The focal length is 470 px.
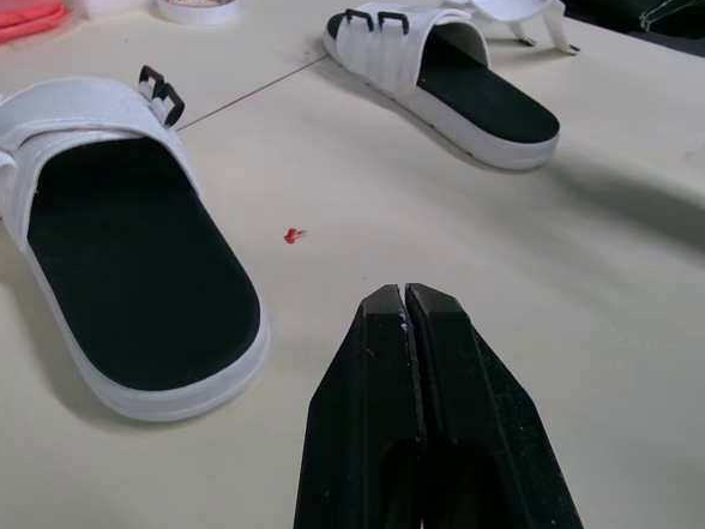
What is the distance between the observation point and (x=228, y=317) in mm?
202

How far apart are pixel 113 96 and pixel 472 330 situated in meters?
0.246

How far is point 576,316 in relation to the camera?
0.812ft

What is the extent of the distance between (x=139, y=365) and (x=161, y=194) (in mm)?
101

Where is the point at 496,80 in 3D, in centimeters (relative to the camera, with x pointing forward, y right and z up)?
(39.0, 12.1, 15.3)

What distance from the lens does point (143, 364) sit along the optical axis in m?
0.182

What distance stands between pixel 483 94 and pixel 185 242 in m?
0.264

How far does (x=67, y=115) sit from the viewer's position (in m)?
0.224

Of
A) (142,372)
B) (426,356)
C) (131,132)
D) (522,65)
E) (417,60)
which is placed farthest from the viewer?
(522,65)

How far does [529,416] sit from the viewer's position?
0.206ft

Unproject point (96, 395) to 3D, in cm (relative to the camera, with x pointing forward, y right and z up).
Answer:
(18.7, -10.1, -5.1)

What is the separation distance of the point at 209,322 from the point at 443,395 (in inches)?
6.12

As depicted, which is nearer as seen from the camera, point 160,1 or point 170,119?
point 170,119

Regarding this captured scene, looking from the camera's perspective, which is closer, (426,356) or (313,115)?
(426,356)

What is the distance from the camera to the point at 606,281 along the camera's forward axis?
0.269 metres

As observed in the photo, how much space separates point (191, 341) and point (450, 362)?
149 mm

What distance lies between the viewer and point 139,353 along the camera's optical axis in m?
0.185

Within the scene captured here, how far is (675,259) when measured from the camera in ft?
0.952

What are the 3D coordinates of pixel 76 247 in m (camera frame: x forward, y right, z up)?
(0.216, -0.126, 0.008)

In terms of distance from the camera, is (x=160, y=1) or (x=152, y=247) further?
(x=160, y=1)

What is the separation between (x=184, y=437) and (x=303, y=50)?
1.241ft

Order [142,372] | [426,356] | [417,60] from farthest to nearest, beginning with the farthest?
[417,60]
[142,372]
[426,356]

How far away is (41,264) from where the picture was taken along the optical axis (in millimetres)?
210
